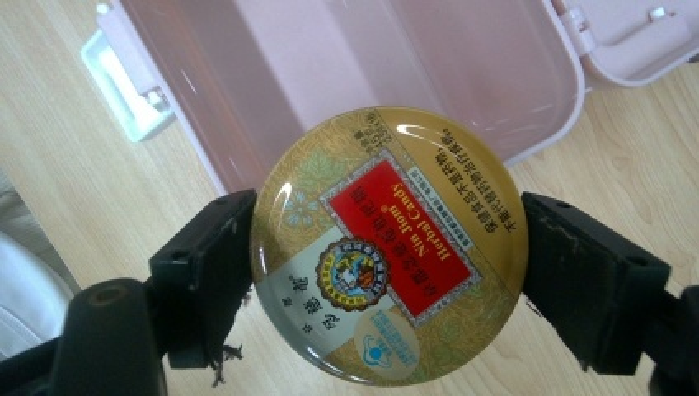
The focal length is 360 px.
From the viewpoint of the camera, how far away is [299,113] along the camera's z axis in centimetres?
26.3

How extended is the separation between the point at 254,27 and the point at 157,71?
14.6 cm

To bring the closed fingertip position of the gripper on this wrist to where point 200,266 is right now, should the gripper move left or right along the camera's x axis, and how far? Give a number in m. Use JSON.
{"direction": "left", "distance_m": 0.037}

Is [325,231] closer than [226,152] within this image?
Yes

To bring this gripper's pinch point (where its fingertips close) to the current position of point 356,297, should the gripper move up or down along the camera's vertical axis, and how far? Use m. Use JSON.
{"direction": "down", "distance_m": 0.017}

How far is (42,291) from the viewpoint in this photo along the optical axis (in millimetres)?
293

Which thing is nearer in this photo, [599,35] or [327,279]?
[327,279]

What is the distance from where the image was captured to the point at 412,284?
8.3 cm

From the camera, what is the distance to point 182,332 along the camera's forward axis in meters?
0.068

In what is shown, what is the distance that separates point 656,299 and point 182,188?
0.265 m

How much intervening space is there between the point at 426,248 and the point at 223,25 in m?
0.243

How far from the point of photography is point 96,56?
0.152 metres

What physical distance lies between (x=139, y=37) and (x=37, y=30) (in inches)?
7.43

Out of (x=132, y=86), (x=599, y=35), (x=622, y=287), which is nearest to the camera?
(x=622, y=287)

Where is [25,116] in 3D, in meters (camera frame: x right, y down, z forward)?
(-0.224, -0.056, 0.247)

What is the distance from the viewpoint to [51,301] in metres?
0.297

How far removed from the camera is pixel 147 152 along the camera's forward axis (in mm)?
256

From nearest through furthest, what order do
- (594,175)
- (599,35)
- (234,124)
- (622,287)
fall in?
(622,287) → (599,35) → (234,124) → (594,175)

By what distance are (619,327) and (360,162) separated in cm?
5.9

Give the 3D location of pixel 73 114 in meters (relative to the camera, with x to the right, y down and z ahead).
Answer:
(-0.194, -0.058, 0.250)

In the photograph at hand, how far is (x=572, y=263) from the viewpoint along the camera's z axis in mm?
74

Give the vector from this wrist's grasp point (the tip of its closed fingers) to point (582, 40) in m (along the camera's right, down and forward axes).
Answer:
(0.087, -0.071, 0.033)

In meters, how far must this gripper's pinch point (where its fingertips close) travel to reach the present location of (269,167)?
0.166

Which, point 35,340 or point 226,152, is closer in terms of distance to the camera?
point 226,152

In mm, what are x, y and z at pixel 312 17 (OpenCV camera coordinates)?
(-27, -132, 261)

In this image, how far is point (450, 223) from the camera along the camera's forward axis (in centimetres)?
8.3

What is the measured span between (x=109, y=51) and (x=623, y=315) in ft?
0.628
